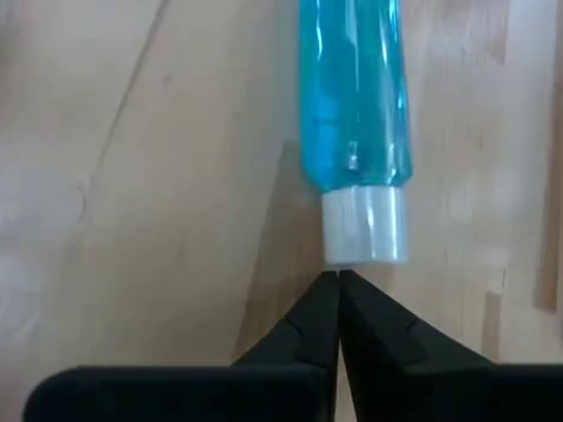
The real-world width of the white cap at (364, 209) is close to 2.2 cm.
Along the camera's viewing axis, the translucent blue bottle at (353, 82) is 10.3 cm out.
